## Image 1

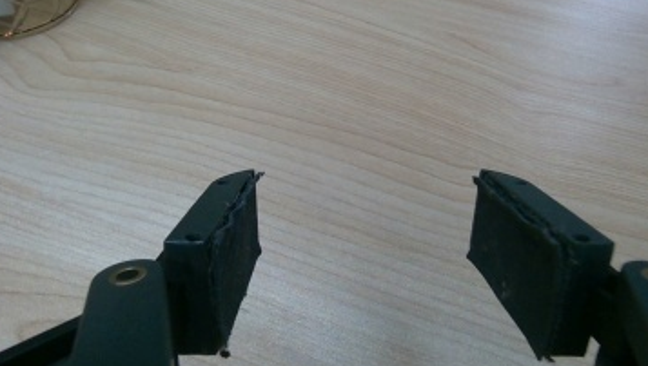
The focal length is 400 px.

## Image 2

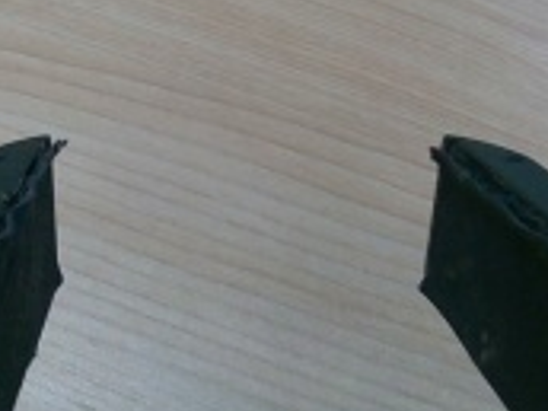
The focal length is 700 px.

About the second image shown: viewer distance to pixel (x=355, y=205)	18.9 centimeters.
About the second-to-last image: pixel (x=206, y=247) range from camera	6.9 centimeters.
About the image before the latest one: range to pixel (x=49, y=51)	21.5 centimeters.
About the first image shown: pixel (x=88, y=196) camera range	16.6 centimeters.
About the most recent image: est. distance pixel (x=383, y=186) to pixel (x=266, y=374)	6.2 centimeters.
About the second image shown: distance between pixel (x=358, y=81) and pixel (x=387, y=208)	4.5 centimeters.
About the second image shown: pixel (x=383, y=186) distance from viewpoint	19.3 centimeters.
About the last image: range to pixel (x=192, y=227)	17.8 centimeters.
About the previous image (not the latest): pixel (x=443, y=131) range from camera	19.2 centimeters.
